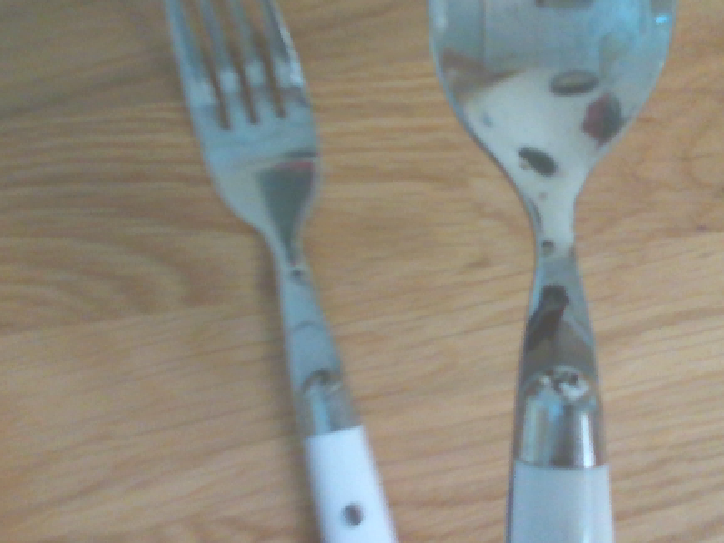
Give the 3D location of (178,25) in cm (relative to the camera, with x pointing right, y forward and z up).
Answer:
(-3.8, 20.7, 5.1)

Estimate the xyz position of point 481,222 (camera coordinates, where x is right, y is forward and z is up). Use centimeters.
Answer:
(2.7, 22.4, 1.1)

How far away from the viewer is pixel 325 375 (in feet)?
0.707

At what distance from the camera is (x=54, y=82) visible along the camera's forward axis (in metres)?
0.211

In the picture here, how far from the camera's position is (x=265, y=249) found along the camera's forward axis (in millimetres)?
217

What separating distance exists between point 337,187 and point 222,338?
1.66 inches

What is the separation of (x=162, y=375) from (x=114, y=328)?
0.015 metres

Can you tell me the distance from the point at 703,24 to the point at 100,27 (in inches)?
5.11

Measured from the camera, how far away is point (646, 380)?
0.230 meters

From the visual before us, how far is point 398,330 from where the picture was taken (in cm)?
22.7

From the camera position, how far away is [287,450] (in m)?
0.227

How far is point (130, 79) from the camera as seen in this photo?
212 mm

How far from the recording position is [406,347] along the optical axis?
227 millimetres

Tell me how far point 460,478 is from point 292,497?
0.038 m
